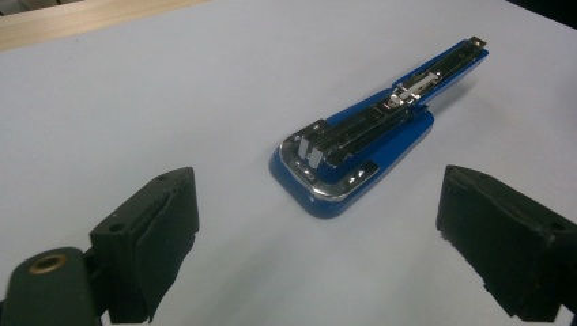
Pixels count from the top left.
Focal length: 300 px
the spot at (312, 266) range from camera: 15.8 cm.
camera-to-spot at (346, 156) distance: 17.5 cm.
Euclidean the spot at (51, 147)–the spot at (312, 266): 17.5 cm.
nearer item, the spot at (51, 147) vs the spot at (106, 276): The spot at (106, 276).
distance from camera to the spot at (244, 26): 29.3 cm.
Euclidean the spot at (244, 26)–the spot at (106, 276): 28.0 cm.
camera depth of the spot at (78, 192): 16.6 cm.
